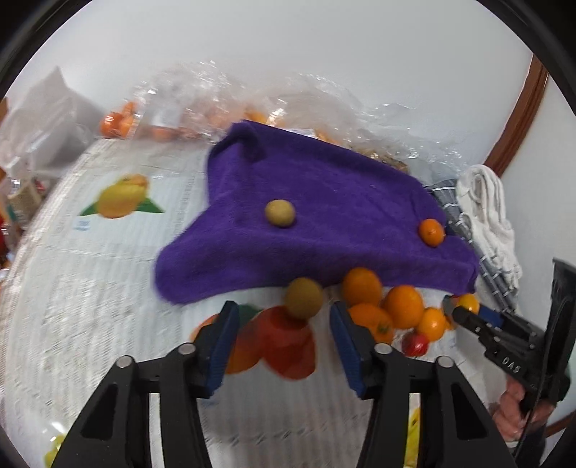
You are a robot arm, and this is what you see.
Q1. Quick check: width of the dull yellow-green fruit at (x=305, y=298)? Tell me briefly.
A1. About 2.5 centimeters.

Q2. Distance from camera: which is greater, the purple towel at (x=360, y=212) or the small red fruit at (x=414, y=343)? Tell me briefly.
A2. Probably the purple towel.

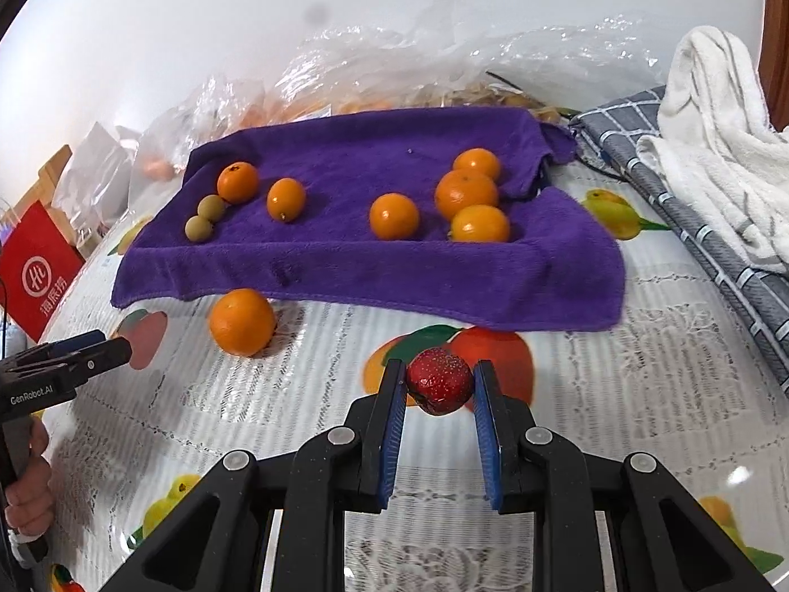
Q3. Quick check: width of the small red fruit at (x=440, y=380)? Tell me briefly.
A3. About 2.3 centimeters.

Q4. Distance from camera: which is greater, the towel at (x=559, y=276) or the small red fruit at (x=440, y=380)? Tell me briefly.
A4. Probably the towel.

